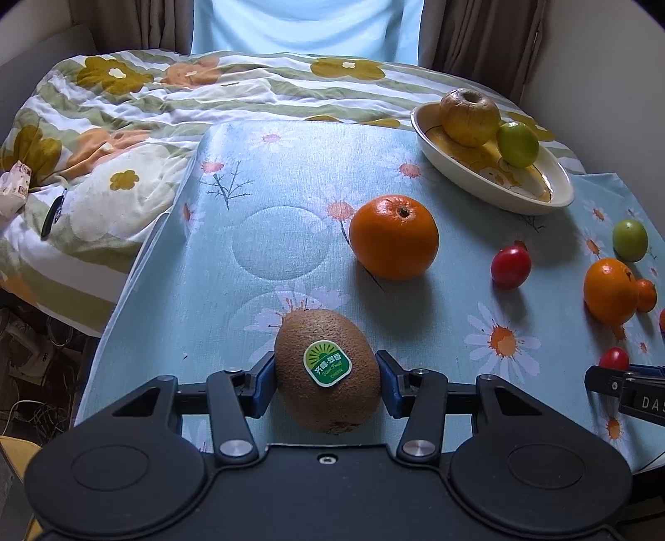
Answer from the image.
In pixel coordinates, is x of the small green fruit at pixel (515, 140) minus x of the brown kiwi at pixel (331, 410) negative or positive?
positive
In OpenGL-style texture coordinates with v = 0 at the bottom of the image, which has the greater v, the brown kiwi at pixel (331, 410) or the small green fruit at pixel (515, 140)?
the small green fruit
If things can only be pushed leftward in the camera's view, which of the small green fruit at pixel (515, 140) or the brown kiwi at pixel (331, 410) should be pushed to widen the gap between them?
the brown kiwi
